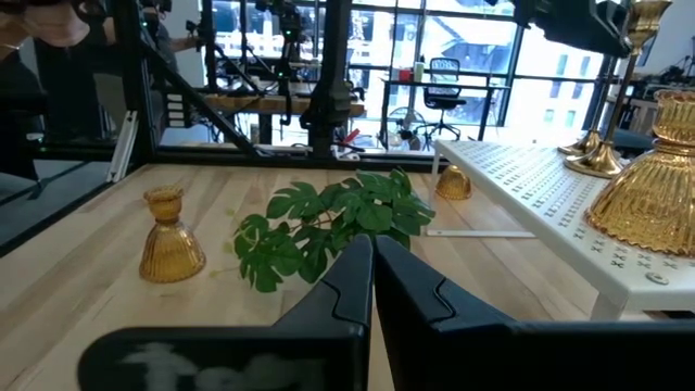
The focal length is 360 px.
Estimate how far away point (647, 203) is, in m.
0.213
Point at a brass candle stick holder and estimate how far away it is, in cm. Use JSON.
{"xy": [172, 262], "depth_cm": 37.4}
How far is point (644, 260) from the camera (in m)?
0.200
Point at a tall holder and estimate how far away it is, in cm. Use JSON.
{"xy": [597, 164], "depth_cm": 35.8}
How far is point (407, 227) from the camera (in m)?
0.288
